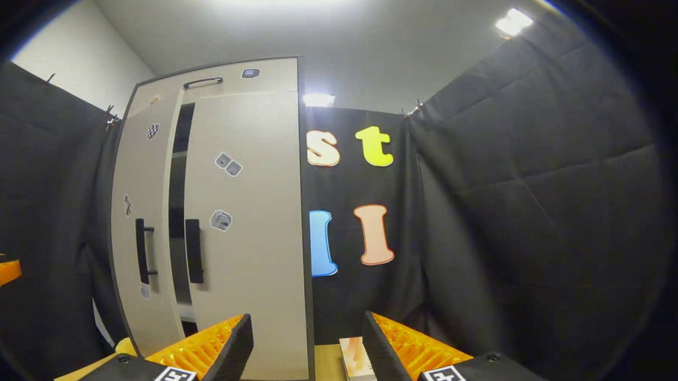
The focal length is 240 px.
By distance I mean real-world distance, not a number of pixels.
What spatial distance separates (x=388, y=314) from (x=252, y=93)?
1.147 metres

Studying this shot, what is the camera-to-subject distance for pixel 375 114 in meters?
1.328

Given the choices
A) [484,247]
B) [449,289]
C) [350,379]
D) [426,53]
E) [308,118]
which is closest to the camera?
[350,379]

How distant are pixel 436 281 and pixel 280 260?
833mm

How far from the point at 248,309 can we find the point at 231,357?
392 millimetres

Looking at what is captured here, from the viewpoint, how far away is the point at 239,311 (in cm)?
39.9

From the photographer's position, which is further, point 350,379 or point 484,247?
point 484,247

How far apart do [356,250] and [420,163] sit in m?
0.627

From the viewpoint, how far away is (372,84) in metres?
1.987

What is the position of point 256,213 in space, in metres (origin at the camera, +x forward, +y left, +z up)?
(0.450, 0.165, -0.052)

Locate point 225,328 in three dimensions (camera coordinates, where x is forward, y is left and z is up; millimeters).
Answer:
(108, 67, -95)

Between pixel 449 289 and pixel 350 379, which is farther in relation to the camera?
pixel 449 289

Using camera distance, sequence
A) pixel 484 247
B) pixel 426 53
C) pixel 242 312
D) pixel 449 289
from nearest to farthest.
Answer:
pixel 242 312 → pixel 484 247 → pixel 449 289 → pixel 426 53

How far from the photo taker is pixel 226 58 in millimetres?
2009

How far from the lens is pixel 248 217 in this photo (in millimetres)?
444

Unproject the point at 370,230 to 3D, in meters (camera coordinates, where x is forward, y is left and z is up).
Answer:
(1.060, -0.148, -0.207)

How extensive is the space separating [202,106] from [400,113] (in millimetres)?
1245

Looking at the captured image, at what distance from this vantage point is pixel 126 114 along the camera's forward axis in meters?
0.465

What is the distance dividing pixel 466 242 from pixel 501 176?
0.334 metres

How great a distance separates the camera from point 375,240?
41.55 inches

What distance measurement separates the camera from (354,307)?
3.058 ft

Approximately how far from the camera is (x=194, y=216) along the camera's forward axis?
0.413 meters

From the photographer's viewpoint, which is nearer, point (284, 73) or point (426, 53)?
point (284, 73)
